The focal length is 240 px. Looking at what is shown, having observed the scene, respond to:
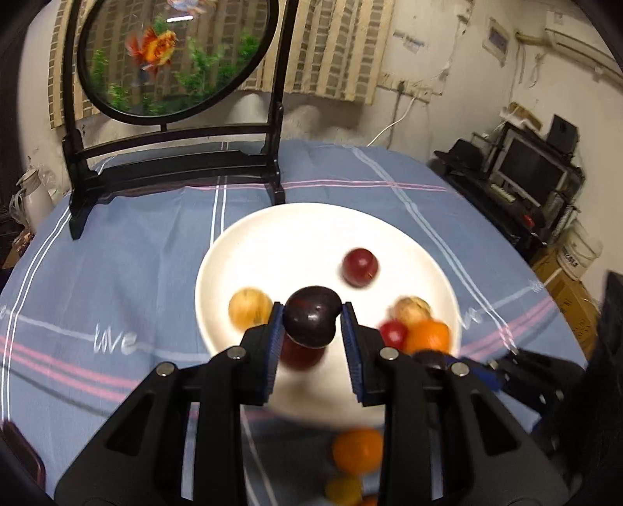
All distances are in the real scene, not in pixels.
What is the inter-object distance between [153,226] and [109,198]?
6.03 inches

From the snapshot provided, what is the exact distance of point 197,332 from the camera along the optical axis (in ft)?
0.601

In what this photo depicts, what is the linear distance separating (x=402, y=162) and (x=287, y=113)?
598 millimetres

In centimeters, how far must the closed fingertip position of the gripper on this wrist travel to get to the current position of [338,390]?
8.7

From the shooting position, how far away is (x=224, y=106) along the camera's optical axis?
79.7 centimetres

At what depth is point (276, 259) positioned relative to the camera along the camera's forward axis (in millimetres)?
256

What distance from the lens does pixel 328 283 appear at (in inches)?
9.68

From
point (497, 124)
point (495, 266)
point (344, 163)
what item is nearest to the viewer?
point (495, 266)

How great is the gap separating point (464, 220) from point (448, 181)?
0.876 metres

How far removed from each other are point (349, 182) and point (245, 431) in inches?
15.52

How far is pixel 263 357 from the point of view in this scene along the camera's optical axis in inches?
3.02

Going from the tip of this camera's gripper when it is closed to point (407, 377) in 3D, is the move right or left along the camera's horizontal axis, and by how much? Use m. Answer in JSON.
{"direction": "right", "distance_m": 0.031}

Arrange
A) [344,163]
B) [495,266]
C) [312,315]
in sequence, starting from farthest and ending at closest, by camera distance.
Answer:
[344,163] → [495,266] → [312,315]

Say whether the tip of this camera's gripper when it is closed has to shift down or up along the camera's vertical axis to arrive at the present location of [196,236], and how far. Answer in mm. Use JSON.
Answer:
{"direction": "up", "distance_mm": 47}

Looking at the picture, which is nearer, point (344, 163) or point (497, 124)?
point (344, 163)

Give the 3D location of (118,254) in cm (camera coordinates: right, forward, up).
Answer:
(-23.6, 22.2, -0.9)

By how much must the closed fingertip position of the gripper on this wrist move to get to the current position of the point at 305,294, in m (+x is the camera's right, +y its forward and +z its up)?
(-0.003, -0.017, 0.012)

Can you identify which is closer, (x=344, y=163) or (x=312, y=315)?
(x=312, y=315)

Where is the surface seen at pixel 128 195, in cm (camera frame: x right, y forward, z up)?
(-30.6, 30.7, 8.6)

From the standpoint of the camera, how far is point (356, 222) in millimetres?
301

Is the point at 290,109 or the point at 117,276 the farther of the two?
the point at 290,109

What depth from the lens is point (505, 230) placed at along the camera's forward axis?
762 millimetres

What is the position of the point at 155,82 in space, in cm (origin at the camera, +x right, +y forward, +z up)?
(-21.3, 21.6, 22.5)

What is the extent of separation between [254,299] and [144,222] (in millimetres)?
221

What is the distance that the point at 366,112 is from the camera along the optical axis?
958 millimetres

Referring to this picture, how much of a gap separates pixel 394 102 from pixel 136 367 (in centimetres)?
125.2

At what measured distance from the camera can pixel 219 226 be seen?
29.3cm
